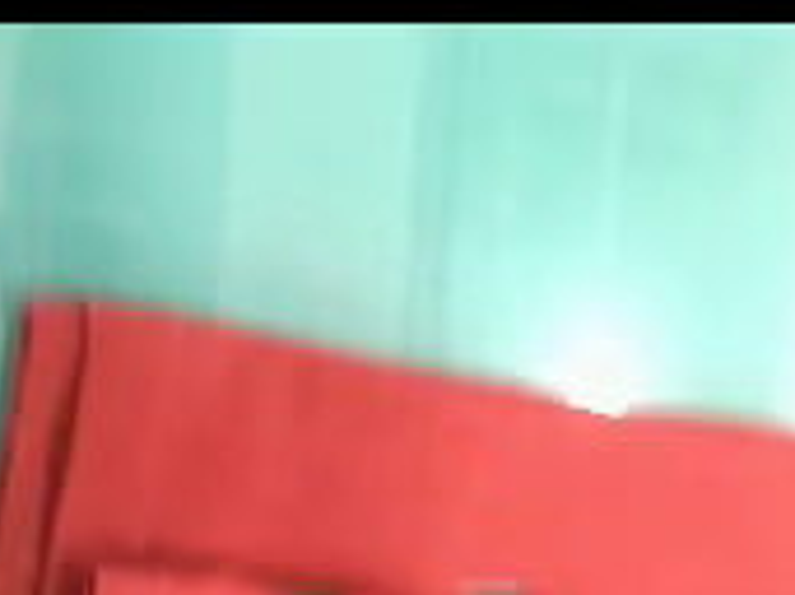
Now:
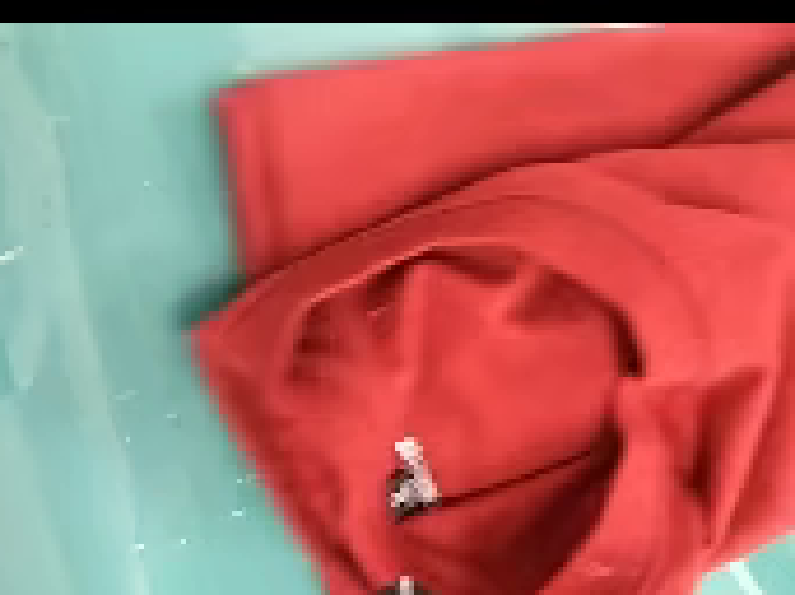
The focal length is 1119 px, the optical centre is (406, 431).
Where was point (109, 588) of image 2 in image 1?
out of view
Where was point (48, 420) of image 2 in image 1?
out of view
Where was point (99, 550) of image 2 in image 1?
out of view
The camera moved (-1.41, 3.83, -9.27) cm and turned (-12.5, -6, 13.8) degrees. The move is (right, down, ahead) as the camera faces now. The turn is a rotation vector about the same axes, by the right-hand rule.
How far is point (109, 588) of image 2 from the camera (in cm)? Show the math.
Match in image 1: out of view, so can't triangulate
Estimated depth ≈ 35.4 cm
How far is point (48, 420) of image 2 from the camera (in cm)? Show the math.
Match in image 1: out of view, so can't triangulate
Estimated depth ≈ 33.6 cm
